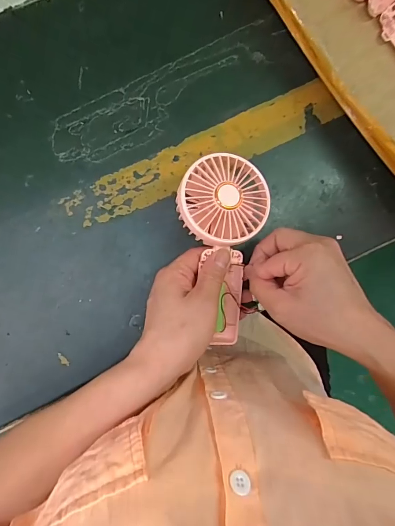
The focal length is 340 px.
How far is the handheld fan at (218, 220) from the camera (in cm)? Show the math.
Endpoints: (222, 152), (222, 345)
Real size ≈ 18.6 cm
Size in the image = 345 - 152 = 193 px
Distance from the camera = focal length × real size / size in the image = 340 × 18.6 / 193 = 32.8 cm
